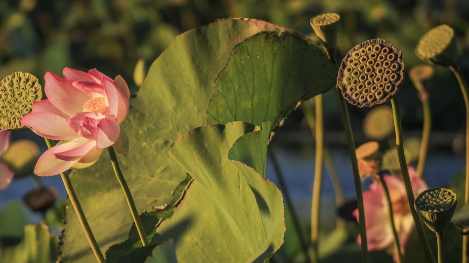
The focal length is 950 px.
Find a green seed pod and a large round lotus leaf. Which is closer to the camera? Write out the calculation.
Green seed pod: pixel (371, 73), depth ≈ 116.1 cm
Large round lotus leaf: pixel (149, 142), depth ≈ 147.2 cm
Depths: 116.1 < 147.2
Closer to the camera: green seed pod
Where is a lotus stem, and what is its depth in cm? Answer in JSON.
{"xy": [358, 200], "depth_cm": 126.3}
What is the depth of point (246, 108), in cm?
131.5
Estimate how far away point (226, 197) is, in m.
1.223
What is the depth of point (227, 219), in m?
1.256
